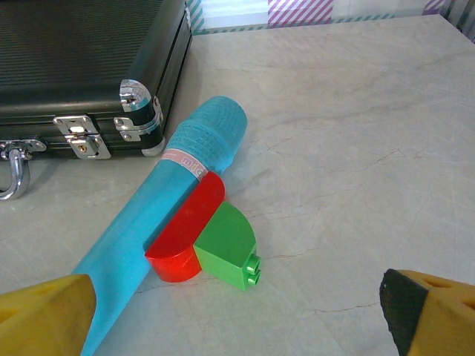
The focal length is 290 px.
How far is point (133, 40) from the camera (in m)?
0.23
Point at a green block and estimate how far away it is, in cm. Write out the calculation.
Pixel: (230, 256)
Edges: (204, 229), (259, 266)
Apparent size = √((259 − 204)² + (266 − 229)²) = 66 px
True size ≈ 3.4 cm
Distance = focal length × true size / apparent size = 290 × 3.4 / 66 = 14.9 cm
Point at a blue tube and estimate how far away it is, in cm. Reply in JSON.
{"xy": [167, 193], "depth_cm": 16.9}
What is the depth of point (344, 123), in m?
0.25
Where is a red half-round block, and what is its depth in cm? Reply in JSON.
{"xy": [182, 237], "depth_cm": 15.3}
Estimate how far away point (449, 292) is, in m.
0.07
